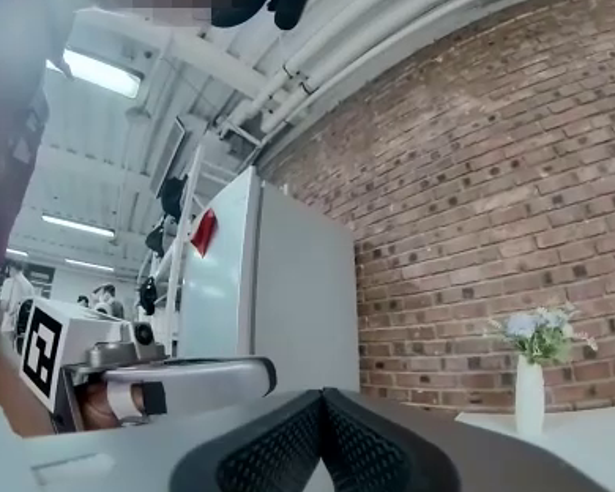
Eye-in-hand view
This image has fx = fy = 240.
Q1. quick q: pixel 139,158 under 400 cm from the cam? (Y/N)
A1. Y

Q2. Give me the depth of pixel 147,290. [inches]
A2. Its depth is about 56.2 in.

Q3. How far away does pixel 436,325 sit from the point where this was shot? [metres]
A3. The depth is 0.740 m.

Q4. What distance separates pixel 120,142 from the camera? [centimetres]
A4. The depth is 223.3 cm.

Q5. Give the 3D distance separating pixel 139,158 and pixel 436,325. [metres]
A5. My estimate is 3.308 m.

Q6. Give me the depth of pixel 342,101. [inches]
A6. Maybe 60.0 in.

